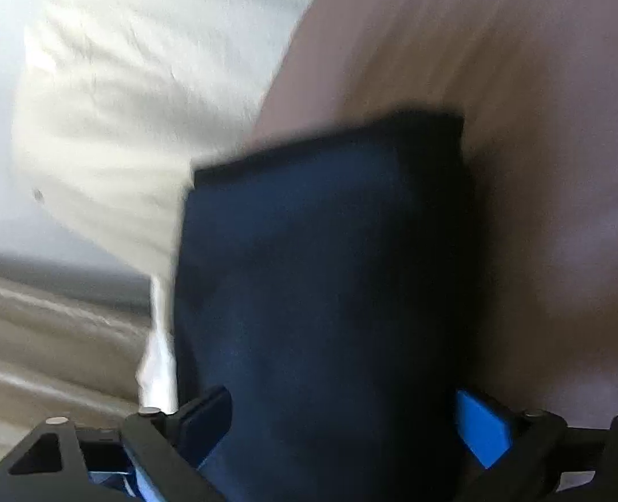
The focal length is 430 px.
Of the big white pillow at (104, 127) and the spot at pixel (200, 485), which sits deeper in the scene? the big white pillow at (104, 127)
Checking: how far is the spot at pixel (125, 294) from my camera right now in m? 1.537 m
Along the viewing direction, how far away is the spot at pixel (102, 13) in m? 0.737 m
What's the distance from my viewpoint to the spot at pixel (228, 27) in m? 0.816 m
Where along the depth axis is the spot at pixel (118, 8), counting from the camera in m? 0.738 m
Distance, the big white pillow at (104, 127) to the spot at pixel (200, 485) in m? 0.985 m
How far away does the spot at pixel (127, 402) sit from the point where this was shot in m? 1.182 m
